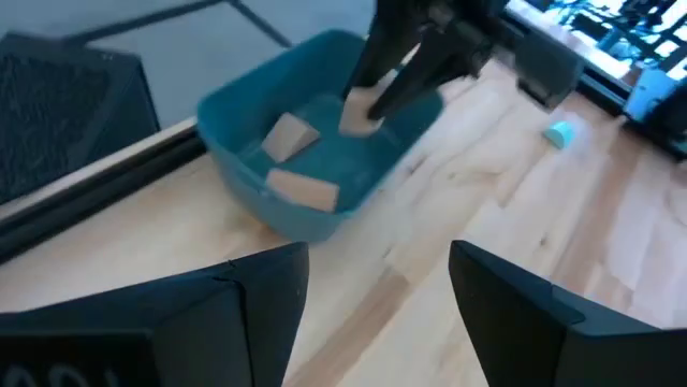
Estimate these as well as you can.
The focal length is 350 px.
[request] Which is further into the scene, point 272,112 or point 127,221?
[reply] Point 272,112.
[request] Seen from the camera, which is farther off, point 107,240 or point 286,355?
[reply] Point 107,240.
[request] So how far away from us is point 279,362 in this picture?
[reply] Around 7.9 cm.
